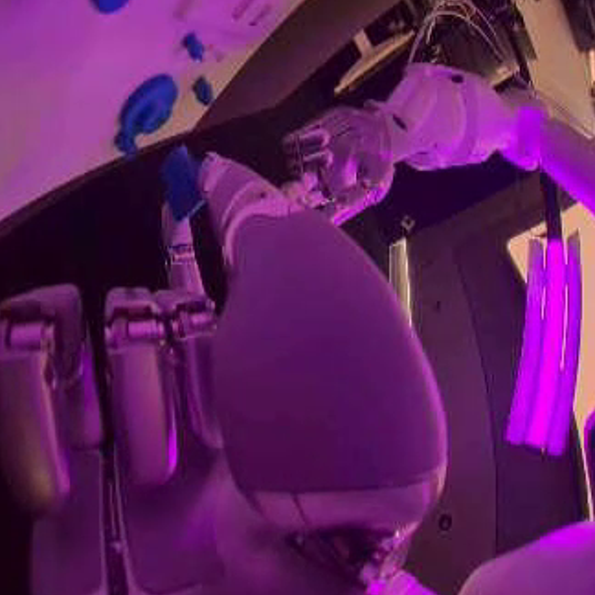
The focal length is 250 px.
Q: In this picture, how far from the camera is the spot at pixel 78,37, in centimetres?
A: about 6 centimetres
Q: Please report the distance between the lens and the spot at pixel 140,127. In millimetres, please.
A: about 171 millimetres
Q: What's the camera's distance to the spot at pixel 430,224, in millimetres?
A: about 2823 millimetres
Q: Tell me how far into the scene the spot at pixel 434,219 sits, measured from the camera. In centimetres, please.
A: about 278 centimetres
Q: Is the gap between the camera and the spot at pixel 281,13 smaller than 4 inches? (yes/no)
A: no
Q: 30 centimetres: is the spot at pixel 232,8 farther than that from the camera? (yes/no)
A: no
